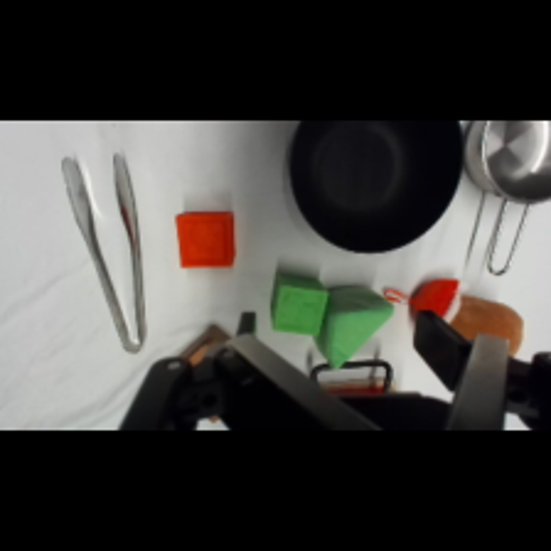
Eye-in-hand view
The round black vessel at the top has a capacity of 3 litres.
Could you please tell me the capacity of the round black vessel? The round black vessel has a capacity of 3 litres.
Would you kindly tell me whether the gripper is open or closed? The gripper is open, with a wide gap between its two fingers.
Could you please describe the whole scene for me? Several objects are spread out on a white cloth, seen from above, including metal tongs, coloured blocks, a round black vessel and a shiny metal pot or strainer with wire handles. Some brown and red items lie towards the lower part of the view. Dark gripper fingers reach in from the bottom edge.
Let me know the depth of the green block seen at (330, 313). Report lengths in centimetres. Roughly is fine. 34
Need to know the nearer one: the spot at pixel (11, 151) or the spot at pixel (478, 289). spot at pixel (11, 151)
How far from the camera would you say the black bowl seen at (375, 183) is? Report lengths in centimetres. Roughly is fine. 36
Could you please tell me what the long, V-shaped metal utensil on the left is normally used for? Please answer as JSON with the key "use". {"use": "gripping and lifting food"}
